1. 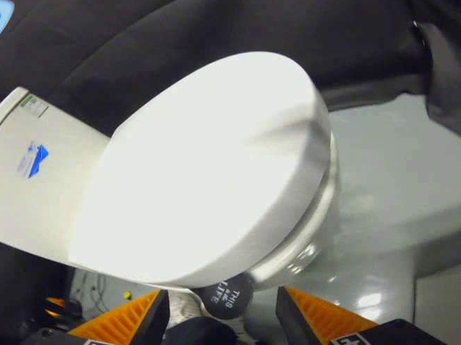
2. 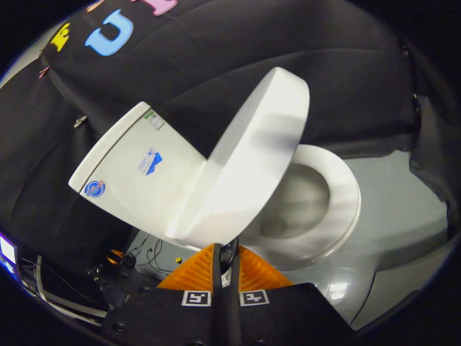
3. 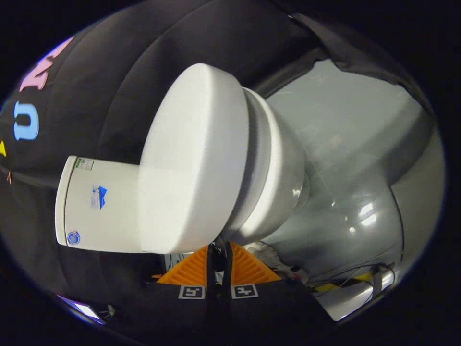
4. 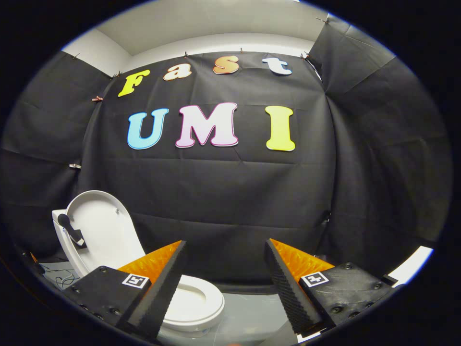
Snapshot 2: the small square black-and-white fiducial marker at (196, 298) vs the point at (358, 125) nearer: small square black-and-white fiducial marker at (196, 298)
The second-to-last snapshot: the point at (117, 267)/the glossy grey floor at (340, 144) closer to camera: glossy grey floor at (340, 144)
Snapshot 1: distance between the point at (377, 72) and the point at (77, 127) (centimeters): 72.0
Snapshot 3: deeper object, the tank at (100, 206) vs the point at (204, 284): tank at (100, 206)
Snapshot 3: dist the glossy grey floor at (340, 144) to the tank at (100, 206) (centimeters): 61.3
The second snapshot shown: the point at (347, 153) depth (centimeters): 54.2
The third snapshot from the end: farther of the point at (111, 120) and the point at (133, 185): point at (111, 120)
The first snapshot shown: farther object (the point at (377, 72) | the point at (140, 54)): point at (140, 54)
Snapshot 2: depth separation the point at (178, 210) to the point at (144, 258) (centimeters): 47.1
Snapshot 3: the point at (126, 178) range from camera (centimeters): 41.1
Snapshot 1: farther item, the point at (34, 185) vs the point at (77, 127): point at (77, 127)
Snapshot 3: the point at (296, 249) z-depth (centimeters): 28.7
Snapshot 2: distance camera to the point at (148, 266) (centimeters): 86.5
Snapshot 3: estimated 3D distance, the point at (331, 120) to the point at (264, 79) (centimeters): 32.8
